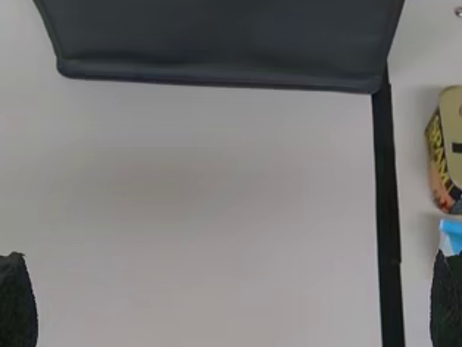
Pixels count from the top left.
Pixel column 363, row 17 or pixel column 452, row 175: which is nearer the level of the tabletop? Pixel column 452, row 175 is lower.
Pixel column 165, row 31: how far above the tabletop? Its height is 5.8 centimetres.
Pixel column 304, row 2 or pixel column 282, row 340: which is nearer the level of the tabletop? It's pixel column 282, row 340.
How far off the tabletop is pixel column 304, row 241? It's 0.0 centimetres up.
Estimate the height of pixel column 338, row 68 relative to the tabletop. Its height is 2.2 centimetres.
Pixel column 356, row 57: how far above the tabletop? It's 3.8 centimetres up.
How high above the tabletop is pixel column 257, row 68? It's 1.6 centimetres up.
